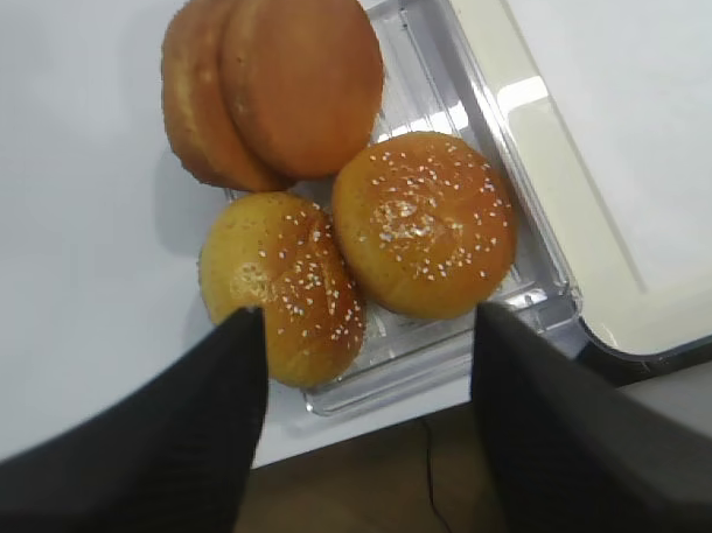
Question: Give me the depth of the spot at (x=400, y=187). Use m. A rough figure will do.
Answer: 0.26

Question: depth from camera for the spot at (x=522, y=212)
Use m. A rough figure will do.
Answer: 0.28

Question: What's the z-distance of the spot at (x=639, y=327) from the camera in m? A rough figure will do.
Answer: 0.28

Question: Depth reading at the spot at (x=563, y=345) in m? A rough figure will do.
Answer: 0.30

